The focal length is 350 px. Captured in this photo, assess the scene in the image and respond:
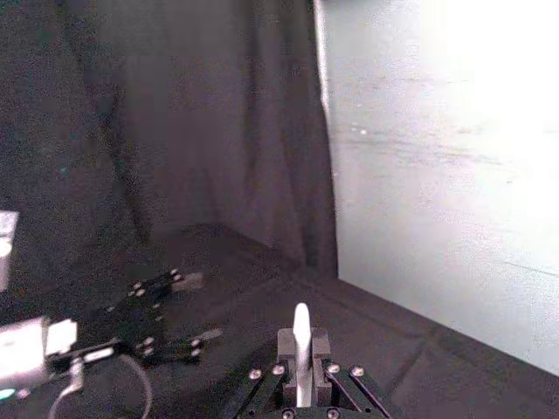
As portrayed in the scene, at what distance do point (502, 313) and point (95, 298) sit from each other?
79.9cm

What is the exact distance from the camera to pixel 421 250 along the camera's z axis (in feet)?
2.607

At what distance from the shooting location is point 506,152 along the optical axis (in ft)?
1.973

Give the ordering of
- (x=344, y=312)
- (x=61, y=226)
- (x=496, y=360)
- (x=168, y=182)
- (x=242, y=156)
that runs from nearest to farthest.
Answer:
(x=496, y=360), (x=344, y=312), (x=61, y=226), (x=168, y=182), (x=242, y=156)

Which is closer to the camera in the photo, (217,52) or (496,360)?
(496,360)

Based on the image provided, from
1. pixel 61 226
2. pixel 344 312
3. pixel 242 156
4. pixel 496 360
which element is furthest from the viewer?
pixel 242 156

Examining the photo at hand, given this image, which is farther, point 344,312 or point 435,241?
point 435,241

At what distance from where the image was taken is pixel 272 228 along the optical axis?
3.110ft

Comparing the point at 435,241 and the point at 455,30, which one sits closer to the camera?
the point at 455,30

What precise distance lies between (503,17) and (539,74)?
0.350 ft

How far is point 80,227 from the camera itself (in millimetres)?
713

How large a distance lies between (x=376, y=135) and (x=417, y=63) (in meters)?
0.175

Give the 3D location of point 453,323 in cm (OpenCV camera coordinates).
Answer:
(40.8, 26.5, 79.6)

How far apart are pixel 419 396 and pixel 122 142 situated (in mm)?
687

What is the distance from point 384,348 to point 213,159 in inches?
22.97

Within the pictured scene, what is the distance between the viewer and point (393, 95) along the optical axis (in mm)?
721

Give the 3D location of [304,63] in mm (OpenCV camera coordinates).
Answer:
(59, -338, 790)

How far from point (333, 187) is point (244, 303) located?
45.9 centimetres

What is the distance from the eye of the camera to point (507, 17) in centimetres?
53.8

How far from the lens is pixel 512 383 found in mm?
358

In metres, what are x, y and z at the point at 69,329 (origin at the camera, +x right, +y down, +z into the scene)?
(-0.198, 0.113, 0.322)

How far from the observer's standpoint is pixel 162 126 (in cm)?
75.3

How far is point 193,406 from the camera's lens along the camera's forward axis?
38.2 cm
